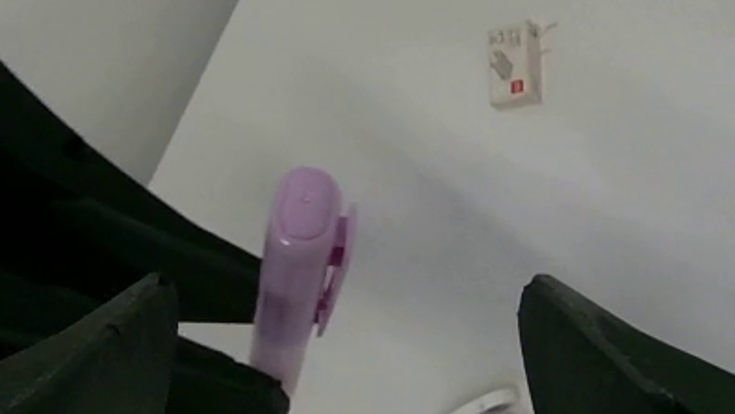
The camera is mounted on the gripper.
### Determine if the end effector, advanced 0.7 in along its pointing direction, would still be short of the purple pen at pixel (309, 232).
No.

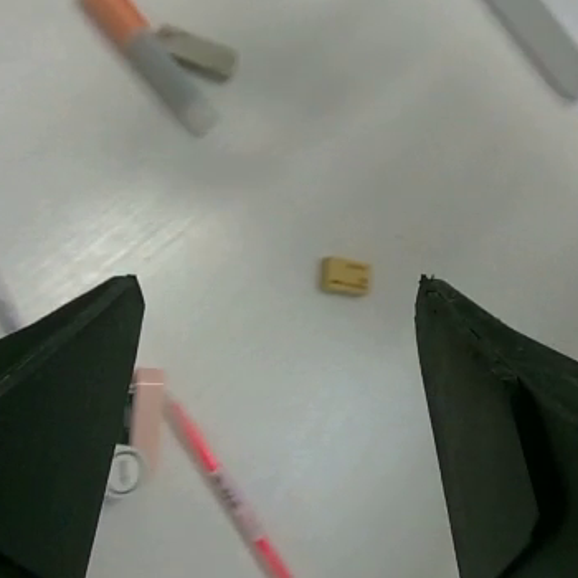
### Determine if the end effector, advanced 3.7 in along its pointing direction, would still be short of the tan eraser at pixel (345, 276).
Yes.

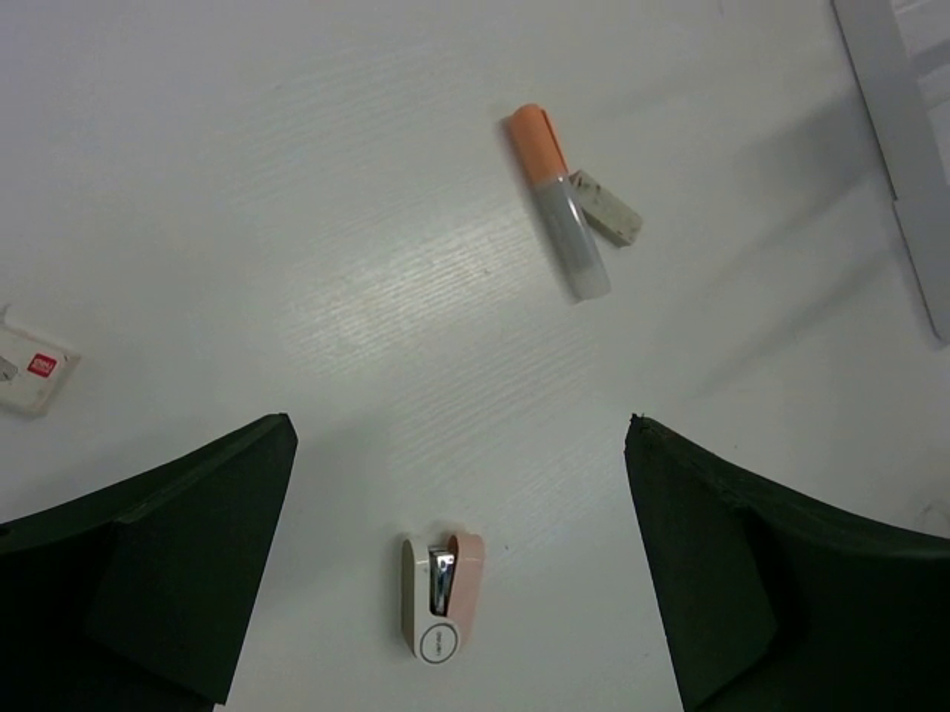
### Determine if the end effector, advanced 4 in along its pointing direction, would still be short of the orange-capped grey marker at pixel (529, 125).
Yes.

